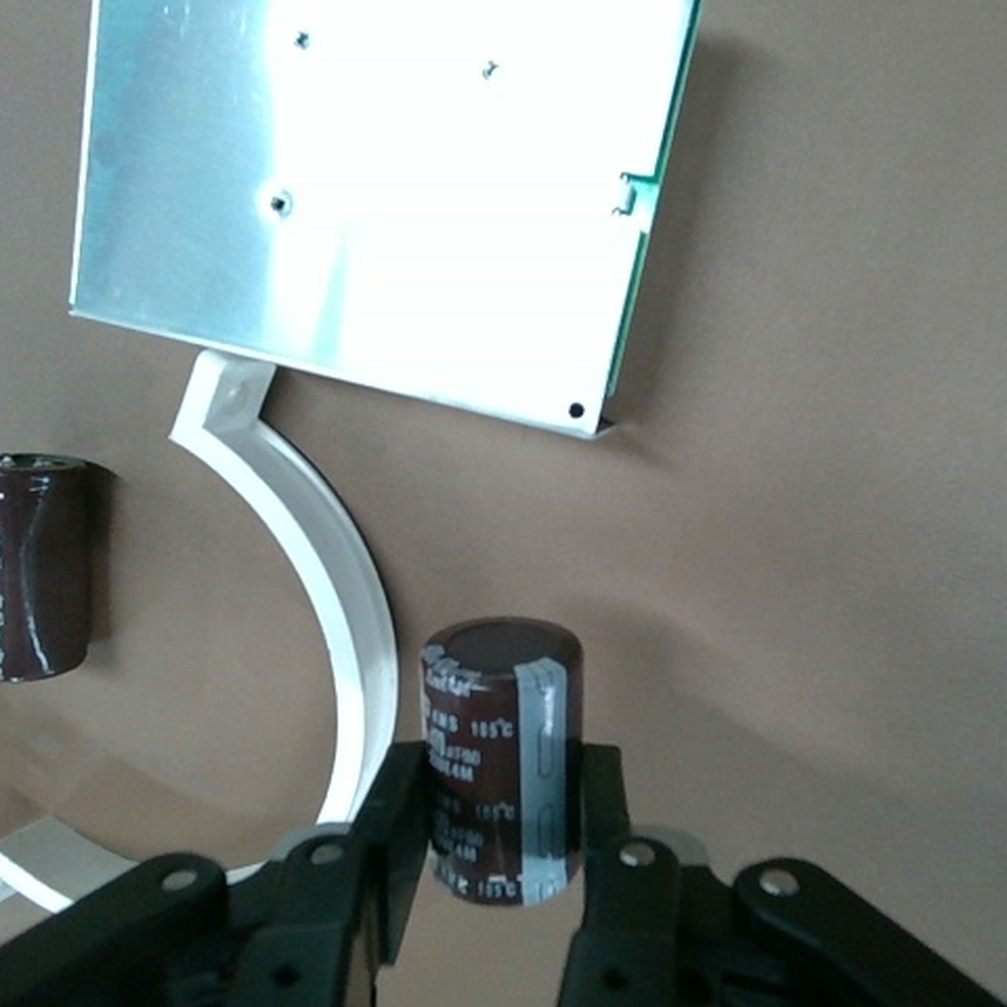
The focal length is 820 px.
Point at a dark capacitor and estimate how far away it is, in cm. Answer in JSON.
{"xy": [500, 756], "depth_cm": 14.1}
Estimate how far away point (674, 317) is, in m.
0.198
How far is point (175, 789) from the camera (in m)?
0.255
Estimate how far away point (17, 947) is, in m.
0.096
